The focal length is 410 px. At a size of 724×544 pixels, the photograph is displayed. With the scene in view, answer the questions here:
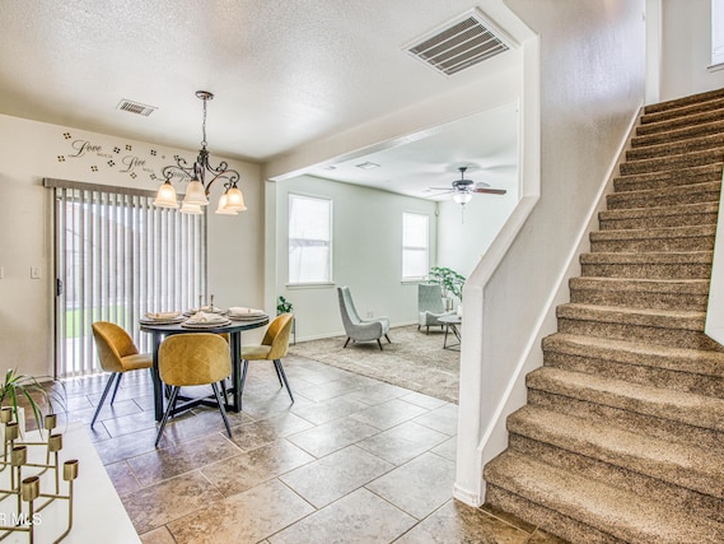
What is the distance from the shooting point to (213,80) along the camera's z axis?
10.6 ft

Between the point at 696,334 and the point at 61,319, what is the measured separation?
531 centimetres

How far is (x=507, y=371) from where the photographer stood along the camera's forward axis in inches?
89.5

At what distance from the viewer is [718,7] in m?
5.28

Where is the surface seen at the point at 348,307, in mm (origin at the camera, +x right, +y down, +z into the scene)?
(-208, 528, 6034)

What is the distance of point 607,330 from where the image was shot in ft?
8.26

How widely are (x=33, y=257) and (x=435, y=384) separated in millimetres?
4275

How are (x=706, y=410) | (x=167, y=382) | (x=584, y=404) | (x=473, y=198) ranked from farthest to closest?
(x=473, y=198) > (x=167, y=382) > (x=584, y=404) > (x=706, y=410)

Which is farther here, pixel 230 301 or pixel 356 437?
pixel 230 301

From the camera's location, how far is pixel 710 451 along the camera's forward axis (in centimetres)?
179

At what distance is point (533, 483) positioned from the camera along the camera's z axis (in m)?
1.94

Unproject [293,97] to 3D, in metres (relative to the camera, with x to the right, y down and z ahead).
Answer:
(-0.60, -1.51, 3.53)

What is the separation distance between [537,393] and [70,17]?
351 cm

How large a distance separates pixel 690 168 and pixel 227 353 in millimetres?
3783

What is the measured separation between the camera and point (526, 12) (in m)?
2.48

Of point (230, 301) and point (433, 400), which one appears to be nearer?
point (433, 400)

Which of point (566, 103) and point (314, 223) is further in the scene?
point (314, 223)

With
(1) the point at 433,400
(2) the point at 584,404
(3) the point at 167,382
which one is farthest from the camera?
(1) the point at 433,400

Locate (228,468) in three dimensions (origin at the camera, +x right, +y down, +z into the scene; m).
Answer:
(-0.80, 1.18, 2.45)

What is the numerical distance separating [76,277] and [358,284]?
426cm

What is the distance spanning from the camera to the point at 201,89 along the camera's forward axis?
3.37m

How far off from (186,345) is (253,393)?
1258 mm

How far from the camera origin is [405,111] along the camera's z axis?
3.82 meters
